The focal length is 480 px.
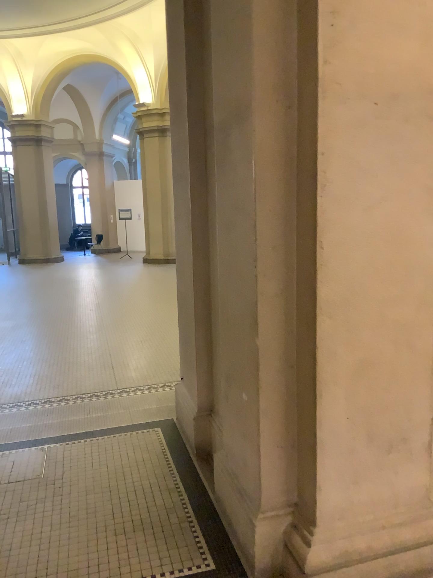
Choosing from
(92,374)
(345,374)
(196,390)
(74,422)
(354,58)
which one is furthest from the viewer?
(92,374)

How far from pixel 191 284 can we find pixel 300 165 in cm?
128

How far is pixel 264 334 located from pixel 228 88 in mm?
1065

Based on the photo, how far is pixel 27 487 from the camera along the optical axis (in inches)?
107

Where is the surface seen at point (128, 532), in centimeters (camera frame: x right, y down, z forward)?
(-42, 121, 232)

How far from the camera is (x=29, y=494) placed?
2.65 meters

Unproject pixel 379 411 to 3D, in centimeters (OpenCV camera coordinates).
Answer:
(66, 52, 194)

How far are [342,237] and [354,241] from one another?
52mm

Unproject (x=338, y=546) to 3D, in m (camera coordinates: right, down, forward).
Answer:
(0.49, 1.04, 1.90)

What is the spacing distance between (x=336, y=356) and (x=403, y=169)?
29.8 inches

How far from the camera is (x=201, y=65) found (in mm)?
2766

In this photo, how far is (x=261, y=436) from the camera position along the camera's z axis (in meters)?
2.02

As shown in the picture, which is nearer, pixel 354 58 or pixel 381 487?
pixel 354 58

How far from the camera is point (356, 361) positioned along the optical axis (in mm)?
1879

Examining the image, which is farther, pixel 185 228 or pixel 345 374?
pixel 185 228

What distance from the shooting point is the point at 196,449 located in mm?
3059

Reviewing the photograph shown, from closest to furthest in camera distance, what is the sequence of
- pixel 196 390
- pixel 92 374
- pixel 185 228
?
pixel 185 228 → pixel 196 390 → pixel 92 374

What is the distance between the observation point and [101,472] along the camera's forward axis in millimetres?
2871

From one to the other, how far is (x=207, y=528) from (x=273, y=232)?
4.88 feet

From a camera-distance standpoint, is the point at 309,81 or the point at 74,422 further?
the point at 74,422

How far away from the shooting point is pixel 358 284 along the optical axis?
1832 mm

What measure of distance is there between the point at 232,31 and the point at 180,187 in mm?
1145

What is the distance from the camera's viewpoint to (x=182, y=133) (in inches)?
116
